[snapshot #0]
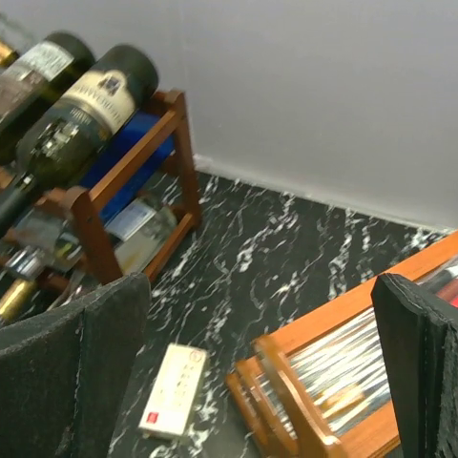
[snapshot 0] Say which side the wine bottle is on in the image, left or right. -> left
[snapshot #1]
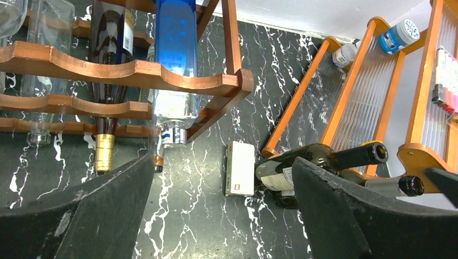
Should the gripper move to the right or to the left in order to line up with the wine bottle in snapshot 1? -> right
